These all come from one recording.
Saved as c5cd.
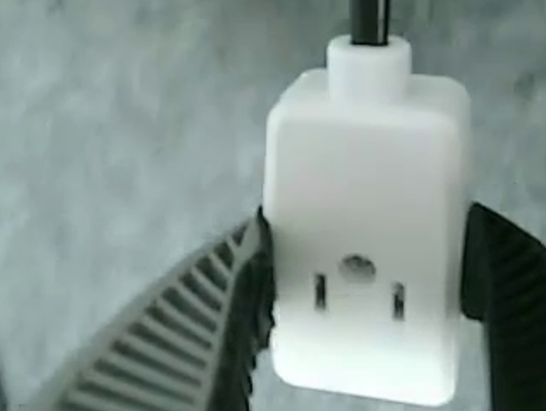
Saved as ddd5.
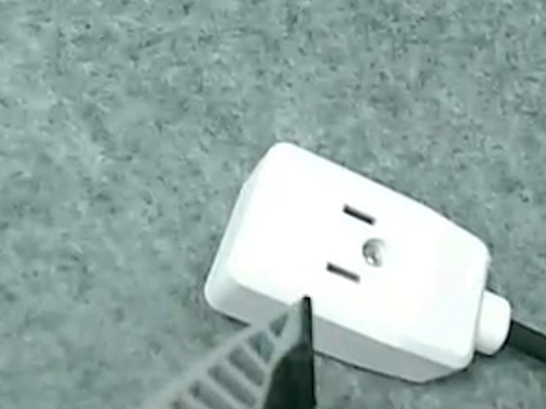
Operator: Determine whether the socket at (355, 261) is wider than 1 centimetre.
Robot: Yes.
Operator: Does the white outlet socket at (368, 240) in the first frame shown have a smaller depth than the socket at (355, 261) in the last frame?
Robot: Yes.
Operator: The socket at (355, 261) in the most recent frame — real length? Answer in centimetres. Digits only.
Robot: 5.7
